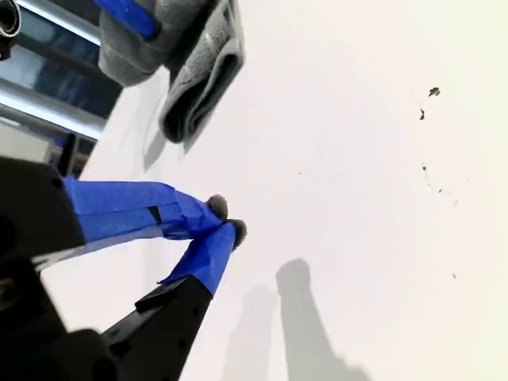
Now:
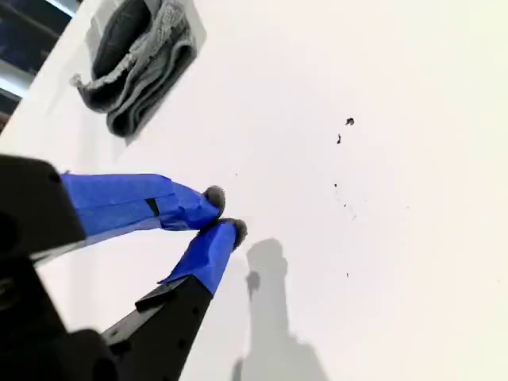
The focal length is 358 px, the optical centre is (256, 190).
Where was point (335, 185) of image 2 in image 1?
[423, 168]
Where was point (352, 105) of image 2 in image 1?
[435, 73]
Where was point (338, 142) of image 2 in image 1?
[421, 118]
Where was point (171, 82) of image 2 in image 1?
[222, 90]
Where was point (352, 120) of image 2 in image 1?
[436, 89]
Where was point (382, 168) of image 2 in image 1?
[486, 139]
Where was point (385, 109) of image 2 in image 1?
[479, 69]
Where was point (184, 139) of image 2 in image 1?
[239, 143]
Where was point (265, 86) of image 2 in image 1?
[323, 73]
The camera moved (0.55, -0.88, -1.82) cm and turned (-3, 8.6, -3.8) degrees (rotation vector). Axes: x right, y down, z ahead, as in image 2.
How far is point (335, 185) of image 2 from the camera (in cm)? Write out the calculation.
In image 1: (423, 168)
Lens distortion: small
Without the rotation = (423, 168) rotated by (3, -8.6, 3.8) degrees = (364, 160)
Parallax in x = 364 − 335 = 29 px
Pixels from centre = 364 − 256 = 108 px
Depth = (focal length × move right − pixels from centre × move ahead) ÷ parallax = (358 × 0.55 − 108 × (-1.82)) ÷ 29 = (196.9 − (-196.56)) ÷ 29 = 393.46 ÷ 29 = 13.6 cm
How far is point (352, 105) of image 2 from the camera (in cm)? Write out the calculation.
In image 1: (435, 73)
Lens distortion: small
Without the rotation = (435, 73) rotated by (3, -8.6, 3.8) degrees = (382, 70)
Parallax in y = 70 − 105 = -35 px
Pixels from centre = 70 − 190 = -120 px
Depth = (focal length × move down − pixels from centre × move ahead) ÷ parallax = (358 × (-0.88) − (-120) × (-1.82)) ÷ (-35) = (-315.04 − 218.4) ÷ (-35) = -533.44 ÷ (-35) = 15.2 cm
